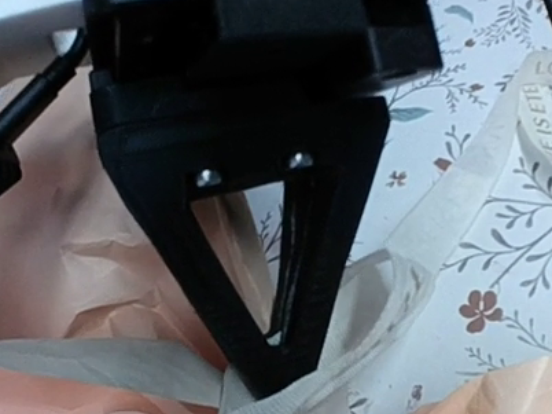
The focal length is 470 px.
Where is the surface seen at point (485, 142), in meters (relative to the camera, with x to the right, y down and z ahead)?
(0.107, -0.032, 0.221)

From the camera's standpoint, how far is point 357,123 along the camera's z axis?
0.349 ft

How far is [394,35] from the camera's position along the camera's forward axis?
0.079 metres

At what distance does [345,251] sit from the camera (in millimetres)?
114

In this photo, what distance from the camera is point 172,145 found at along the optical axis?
92 mm

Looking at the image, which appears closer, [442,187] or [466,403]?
[466,403]

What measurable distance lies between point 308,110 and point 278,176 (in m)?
0.016

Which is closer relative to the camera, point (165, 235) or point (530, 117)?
point (165, 235)

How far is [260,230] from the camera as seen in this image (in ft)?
0.784

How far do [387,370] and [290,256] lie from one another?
87 mm

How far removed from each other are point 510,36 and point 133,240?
25.9 centimetres

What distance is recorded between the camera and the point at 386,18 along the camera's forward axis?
0.079 metres

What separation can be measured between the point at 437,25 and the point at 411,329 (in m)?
0.214

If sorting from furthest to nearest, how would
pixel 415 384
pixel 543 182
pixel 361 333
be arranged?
pixel 543 182
pixel 415 384
pixel 361 333

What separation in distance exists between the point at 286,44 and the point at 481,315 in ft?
0.490

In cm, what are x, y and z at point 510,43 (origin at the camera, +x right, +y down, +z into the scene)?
(15.1, -10.3, 26.2)

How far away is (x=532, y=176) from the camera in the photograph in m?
0.204

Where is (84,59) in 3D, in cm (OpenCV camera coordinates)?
(-4.8, -3.7, 10.8)

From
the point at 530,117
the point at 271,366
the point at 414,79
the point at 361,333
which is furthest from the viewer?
the point at 530,117

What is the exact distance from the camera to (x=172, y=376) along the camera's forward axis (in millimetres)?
112

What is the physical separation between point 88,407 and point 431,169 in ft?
0.623

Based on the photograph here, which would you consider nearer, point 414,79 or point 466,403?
point 414,79

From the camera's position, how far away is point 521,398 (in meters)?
0.106
